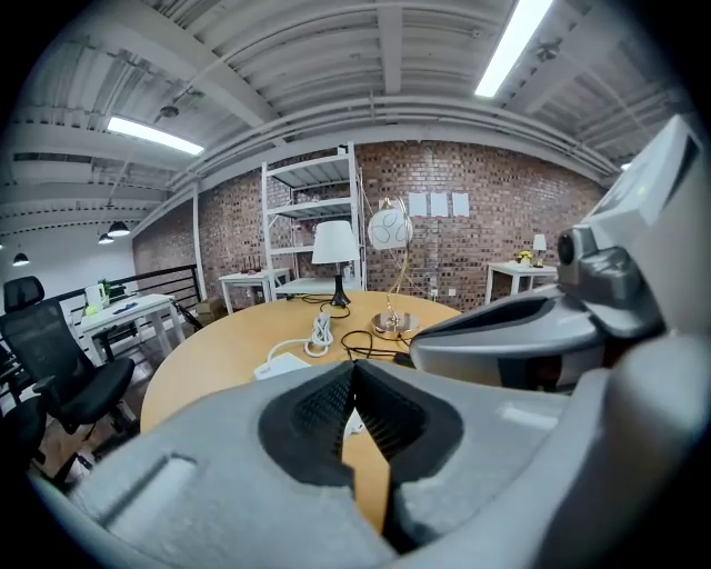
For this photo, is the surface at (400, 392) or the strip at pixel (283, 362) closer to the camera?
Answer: surface at (400, 392)
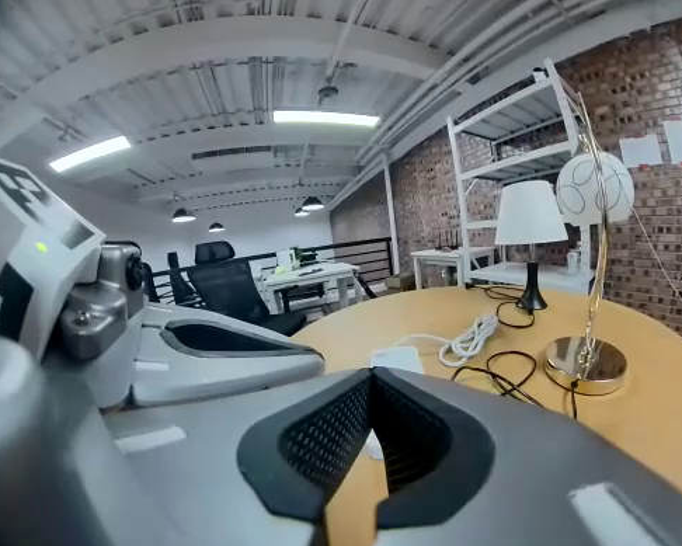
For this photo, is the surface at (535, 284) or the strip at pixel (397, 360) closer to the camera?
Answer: strip at pixel (397, 360)
